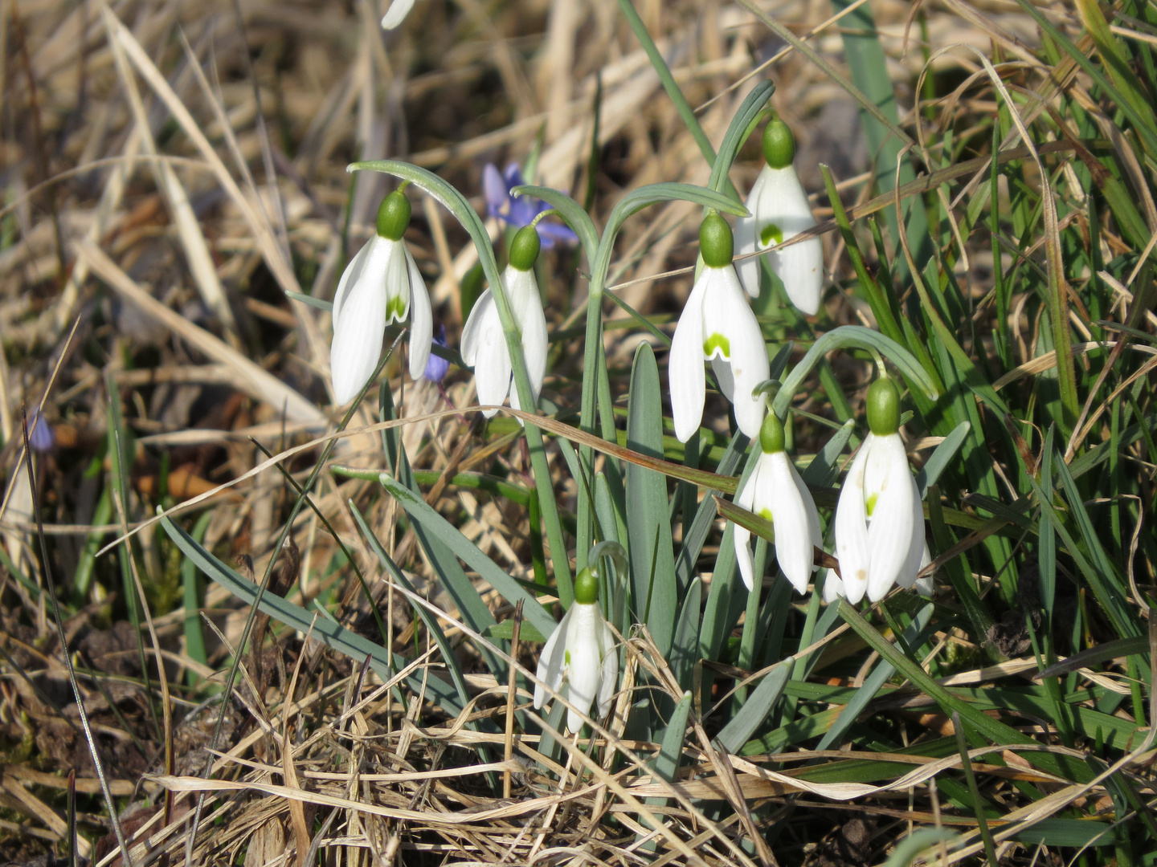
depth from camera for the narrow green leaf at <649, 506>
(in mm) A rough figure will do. 164 mm
